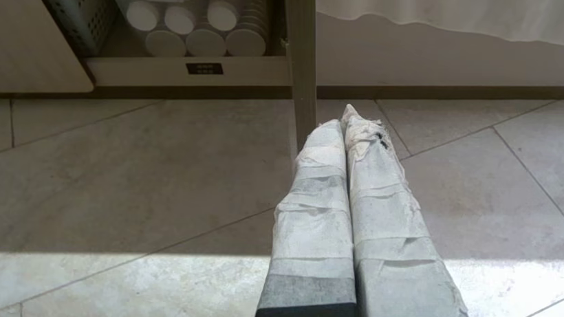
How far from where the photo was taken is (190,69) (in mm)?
898

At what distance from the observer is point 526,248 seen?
73.8 cm

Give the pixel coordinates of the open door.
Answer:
[298,43]

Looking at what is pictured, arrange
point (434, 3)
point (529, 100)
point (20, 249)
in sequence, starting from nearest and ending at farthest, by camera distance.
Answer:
point (434, 3), point (20, 249), point (529, 100)

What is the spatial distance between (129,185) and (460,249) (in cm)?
61.9

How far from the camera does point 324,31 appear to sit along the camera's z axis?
78.5cm

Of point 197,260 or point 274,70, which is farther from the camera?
point 274,70

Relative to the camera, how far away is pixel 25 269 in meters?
0.786

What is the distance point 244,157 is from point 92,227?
0.303m

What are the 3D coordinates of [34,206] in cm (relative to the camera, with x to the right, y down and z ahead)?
(-46.2, 9.0, 85.7)

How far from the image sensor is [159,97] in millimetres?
988

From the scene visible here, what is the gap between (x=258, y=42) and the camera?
876 mm

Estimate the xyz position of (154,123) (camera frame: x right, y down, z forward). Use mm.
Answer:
(-267, -74, 951)

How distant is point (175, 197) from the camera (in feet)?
2.769

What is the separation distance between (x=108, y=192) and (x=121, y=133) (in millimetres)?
143

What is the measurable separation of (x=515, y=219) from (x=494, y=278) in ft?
0.405

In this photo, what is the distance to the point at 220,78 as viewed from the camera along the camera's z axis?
0.910 metres

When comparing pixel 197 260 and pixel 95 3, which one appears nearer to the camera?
pixel 197 260
